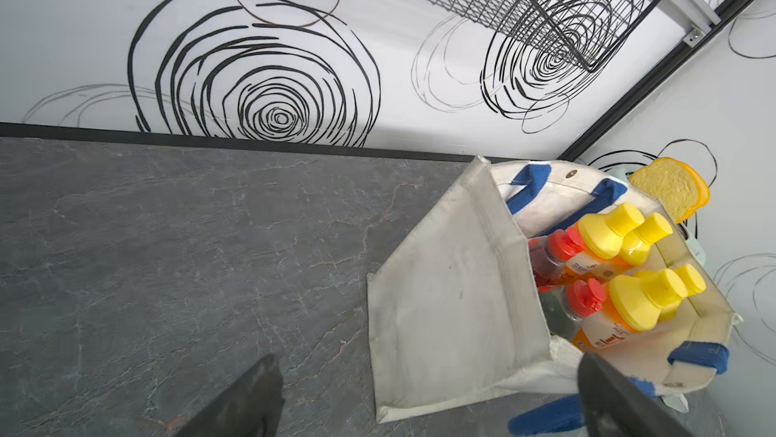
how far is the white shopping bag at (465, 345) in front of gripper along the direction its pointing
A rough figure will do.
The approach-axis offset between the TCP and the white shopping bag is 102 millimeters.
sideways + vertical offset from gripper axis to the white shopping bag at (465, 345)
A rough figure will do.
The alignment correction needed for the white shopping bag at (465, 345) in the tool frame is 28 millimeters right and 124 millimeters down.
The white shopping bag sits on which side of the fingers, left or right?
The white shopping bag lies to the gripper's right.
